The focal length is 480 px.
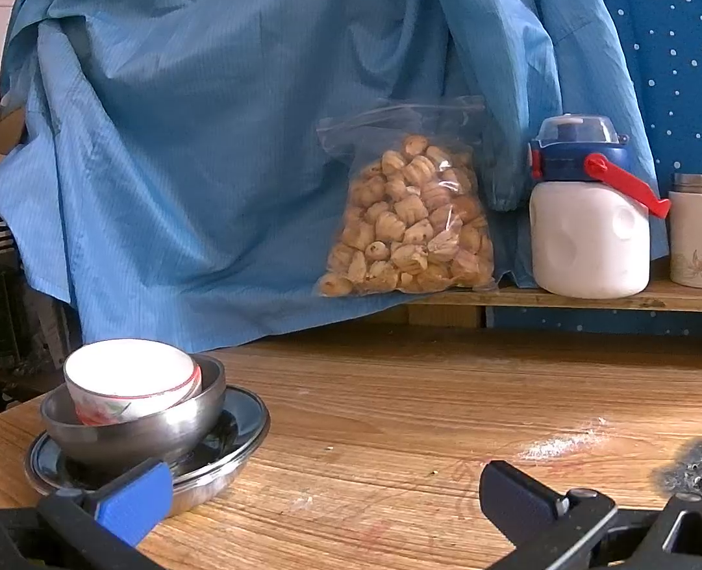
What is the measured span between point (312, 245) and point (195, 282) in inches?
6.23

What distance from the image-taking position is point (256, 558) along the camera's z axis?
0.20 meters

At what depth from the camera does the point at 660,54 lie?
391 mm

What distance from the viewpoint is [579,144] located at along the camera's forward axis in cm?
35.8

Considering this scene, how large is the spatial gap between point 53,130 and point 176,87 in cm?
16.2

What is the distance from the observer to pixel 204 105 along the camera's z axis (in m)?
0.51

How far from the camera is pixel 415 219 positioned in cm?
43.2

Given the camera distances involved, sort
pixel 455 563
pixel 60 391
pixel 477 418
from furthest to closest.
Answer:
pixel 477 418, pixel 60 391, pixel 455 563

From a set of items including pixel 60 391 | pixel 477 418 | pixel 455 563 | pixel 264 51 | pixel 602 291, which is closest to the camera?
pixel 455 563

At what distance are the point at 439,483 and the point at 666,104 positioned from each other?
1.481ft

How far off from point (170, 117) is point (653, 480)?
581 mm

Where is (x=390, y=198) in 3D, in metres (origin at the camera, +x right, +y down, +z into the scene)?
(0.037, -0.081, 0.448)

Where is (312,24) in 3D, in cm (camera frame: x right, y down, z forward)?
(-3.8, -28.1, 46.0)

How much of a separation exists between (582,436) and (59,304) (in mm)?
548

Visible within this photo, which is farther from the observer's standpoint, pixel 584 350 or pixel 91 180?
pixel 91 180

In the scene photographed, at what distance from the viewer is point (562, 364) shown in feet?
1.35

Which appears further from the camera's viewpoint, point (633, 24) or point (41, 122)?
point (41, 122)

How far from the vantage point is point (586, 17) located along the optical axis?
1.235 ft

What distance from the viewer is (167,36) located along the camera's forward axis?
490mm

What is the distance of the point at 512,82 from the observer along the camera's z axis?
1.251ft

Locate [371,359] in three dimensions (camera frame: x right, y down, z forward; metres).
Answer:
(0.020, 0.075, 0.478)

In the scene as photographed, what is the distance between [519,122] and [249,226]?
0.34m

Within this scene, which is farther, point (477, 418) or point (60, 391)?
point (477, 418)
